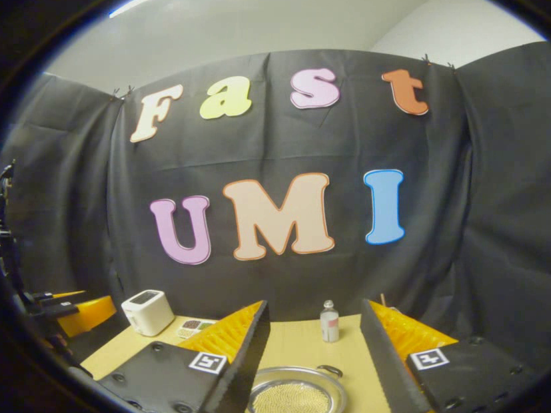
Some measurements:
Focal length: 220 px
The distance from the spot at (482, 126) to the dark handle at pixel (330, 369) is 1259 mm.
Along the camera's viewing axis, the dark handle at pixel (330, 369) is 432 mm out.
The spot at (344, 109) is at a depth of 754 mm.
Given the spot at (282, 314) and the spot at (338, 339), the farther one from the lens is the spot at (282, 314).
